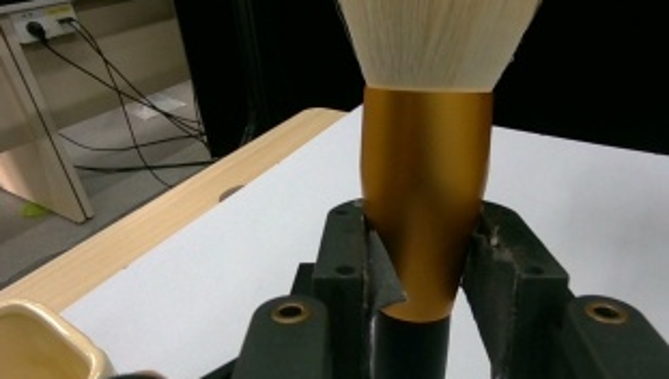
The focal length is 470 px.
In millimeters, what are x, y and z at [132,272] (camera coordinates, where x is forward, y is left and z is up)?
(398, 164, -68)

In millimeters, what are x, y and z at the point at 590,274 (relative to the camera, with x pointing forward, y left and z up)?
(347, -202, -67)

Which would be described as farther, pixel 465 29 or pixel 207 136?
pixel 207 136

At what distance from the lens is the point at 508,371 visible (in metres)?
0.08

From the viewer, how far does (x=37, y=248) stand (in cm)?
161.4

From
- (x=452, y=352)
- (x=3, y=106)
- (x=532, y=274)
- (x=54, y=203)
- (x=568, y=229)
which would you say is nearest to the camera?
(x=532, y=274)

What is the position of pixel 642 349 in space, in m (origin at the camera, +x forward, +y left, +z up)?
(0.058, -0.041, -0.021)

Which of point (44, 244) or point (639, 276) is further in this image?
point (44, 244)

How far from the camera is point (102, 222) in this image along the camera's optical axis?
165.3 centimetres

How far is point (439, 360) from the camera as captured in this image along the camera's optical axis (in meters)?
0.11

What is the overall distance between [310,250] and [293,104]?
1154 mm

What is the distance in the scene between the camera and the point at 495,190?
457 mm

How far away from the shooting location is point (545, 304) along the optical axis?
72 mm

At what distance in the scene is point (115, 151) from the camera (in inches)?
79.56

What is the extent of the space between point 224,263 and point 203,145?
66.24 inches

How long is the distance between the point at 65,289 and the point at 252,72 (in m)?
1.10

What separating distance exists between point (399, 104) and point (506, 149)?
478mm

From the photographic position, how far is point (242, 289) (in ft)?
1.21

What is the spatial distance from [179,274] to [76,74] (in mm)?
1364

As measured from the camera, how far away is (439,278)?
0.10m

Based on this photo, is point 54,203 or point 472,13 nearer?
point 472,13

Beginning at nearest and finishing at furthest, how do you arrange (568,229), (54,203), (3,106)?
(568,229) → (3,106) → (54,203)

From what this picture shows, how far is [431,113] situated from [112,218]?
1.76 meters
